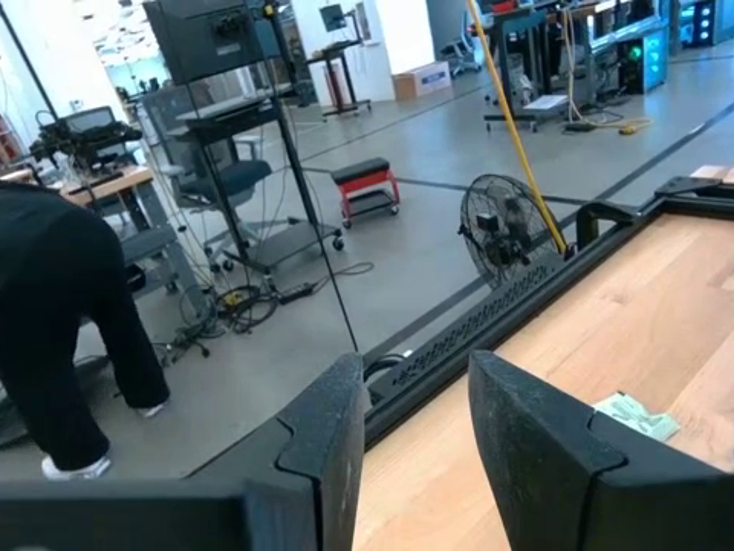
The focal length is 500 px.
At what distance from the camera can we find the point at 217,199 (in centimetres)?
283.4

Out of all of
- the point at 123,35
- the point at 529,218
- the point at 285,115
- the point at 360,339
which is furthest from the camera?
the point at 123,35

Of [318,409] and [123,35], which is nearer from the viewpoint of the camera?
[318,409]

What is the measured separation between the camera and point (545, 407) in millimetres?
77

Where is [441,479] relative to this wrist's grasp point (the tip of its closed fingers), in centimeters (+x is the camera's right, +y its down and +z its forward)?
(4.7, 13.6, 26.8)

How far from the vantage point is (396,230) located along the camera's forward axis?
3.165m

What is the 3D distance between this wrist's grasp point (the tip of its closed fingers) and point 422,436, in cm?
33.4

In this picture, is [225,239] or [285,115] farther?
[225,239]

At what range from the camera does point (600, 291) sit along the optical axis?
0.542 meters

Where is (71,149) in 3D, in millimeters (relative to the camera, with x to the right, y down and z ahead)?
(-1416, -603, 2355)

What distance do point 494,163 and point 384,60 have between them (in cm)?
301.8

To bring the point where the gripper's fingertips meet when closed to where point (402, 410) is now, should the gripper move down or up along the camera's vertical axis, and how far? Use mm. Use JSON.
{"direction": "down", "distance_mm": 100}

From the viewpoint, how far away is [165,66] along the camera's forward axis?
231.3 cm

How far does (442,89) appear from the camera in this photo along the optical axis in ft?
21.475

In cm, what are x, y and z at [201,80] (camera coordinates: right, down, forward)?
(-81.5, -95.8, 243.0)

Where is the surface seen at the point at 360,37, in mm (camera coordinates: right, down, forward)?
(-85, -2948, 6148)

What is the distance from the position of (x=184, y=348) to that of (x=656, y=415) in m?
2.426

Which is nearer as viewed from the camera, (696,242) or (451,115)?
(696,242)

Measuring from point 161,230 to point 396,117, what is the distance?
150.79 inches

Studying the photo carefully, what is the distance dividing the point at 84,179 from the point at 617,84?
4.634 metres

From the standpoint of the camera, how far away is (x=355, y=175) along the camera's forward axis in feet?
10.806

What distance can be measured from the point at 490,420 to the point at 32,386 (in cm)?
181.6

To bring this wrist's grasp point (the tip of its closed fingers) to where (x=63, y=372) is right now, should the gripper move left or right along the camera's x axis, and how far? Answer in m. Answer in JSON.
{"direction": "left", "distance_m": 0.992}

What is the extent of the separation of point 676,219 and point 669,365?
0.978 feet

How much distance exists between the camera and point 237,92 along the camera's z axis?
110.74 inches

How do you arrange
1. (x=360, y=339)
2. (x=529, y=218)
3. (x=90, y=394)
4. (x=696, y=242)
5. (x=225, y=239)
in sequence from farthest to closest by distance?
(x=225, y=239) > (x=90, y=394) > (x=360, y=339) > (x=529, y=218) > (x=696, y=242)

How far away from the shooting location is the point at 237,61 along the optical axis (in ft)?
8.109
